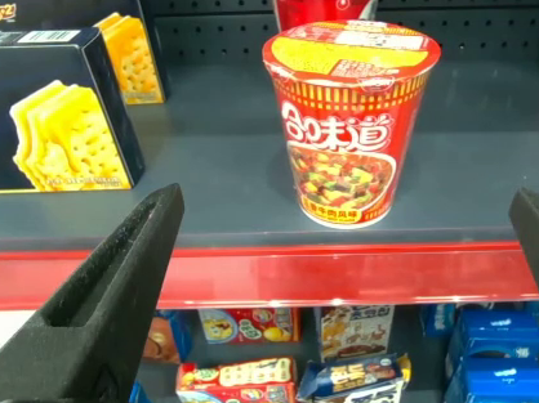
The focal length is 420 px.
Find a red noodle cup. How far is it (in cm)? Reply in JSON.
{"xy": [348, 66], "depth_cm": 19.8}
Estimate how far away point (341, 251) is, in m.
0.245
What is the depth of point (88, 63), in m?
0.233
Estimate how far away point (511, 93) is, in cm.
39.1
